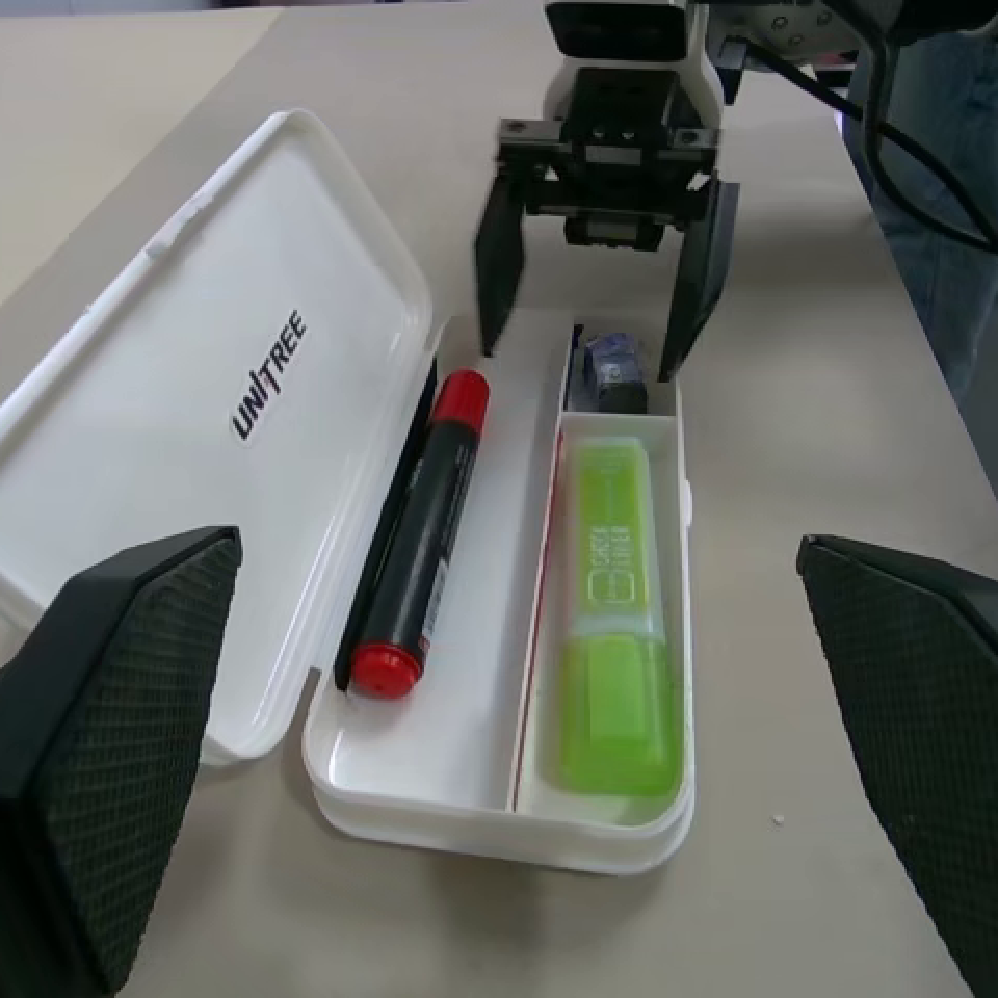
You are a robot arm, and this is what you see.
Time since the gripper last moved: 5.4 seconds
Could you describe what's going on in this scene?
An open white case with writing tools and a small block-like item in its compartments sits on a pale tabletop. Black gripper fingers frame the view from both sides, and another robot gripper reaches over the far end of the case.
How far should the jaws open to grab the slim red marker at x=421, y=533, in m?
0.017 m
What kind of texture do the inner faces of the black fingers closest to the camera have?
They have a fine, grid-like textured surface.
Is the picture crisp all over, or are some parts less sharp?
Slightly soft, with some motion blur
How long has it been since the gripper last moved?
It has been 5.4 seconds since the gripper last moved.
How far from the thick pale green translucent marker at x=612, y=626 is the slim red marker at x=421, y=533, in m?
0.057 m
